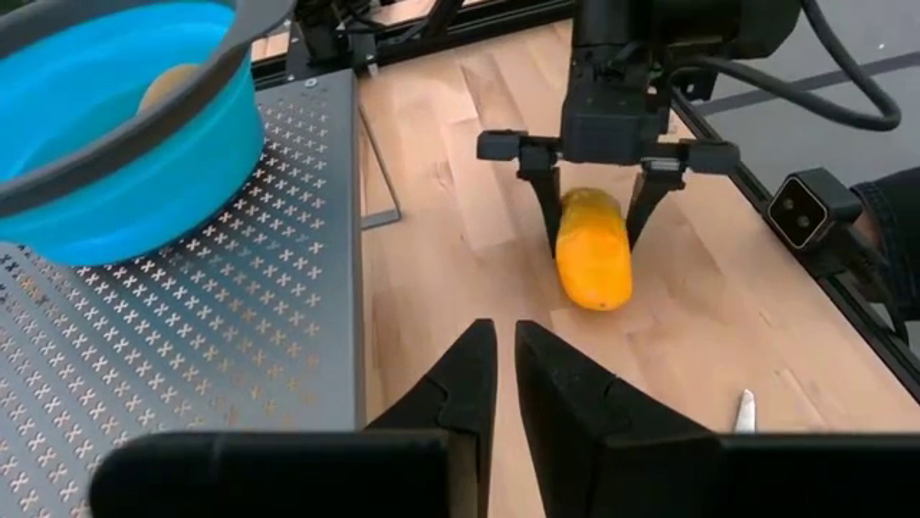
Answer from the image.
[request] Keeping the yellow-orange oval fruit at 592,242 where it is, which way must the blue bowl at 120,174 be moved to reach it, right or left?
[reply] right
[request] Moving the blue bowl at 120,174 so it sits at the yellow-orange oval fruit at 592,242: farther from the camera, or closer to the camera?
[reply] farther
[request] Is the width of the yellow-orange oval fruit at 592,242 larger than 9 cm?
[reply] no
